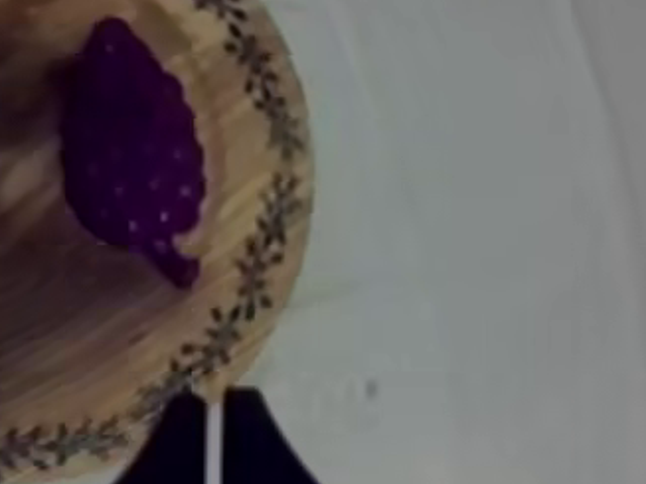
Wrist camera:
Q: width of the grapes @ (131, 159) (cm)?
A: The breadth of the grapes @ (131, 159) is about 6.3 centimeters.
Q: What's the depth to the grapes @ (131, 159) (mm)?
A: The camera is separated from the grapes @ (131, 159) by 320 millimeters.
